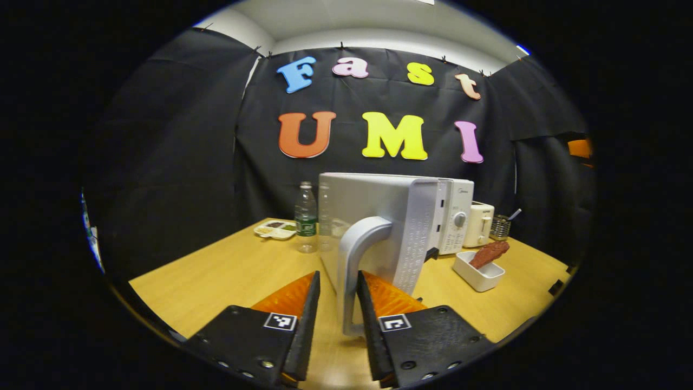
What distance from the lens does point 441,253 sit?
1.344 feet

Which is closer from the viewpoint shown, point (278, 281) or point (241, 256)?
point (278, 281)

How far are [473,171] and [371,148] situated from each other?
23.21 inches

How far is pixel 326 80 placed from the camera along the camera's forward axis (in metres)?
0.788

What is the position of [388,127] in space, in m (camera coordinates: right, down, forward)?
(0.227, -0.405, 0.800)

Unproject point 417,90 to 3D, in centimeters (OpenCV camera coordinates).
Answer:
(43.4, -71.4, 77.1)

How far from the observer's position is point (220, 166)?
2.169 feet

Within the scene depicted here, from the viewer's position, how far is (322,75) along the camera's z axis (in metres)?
0.782

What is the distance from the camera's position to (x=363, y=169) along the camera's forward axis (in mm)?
813

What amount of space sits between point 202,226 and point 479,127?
62.29 inches

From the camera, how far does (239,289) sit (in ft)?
0.781

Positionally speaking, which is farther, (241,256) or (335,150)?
(335,150)

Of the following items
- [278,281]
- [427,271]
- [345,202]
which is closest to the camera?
[345,202]

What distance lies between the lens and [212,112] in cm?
55.2

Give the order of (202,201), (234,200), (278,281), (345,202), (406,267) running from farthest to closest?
(234,200), (202,201), (278,281), (345,202), (406,267)

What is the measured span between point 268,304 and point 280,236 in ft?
1.525

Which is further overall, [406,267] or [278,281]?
[278,281]

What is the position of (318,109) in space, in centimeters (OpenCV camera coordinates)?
(-13.5, -52.5, 80.1)

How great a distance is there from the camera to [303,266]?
1.221 feet

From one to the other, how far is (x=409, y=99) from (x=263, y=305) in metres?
1.075

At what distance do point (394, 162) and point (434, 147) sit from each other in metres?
0.246

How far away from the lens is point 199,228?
1.849 feet

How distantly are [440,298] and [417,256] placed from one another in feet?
0.758
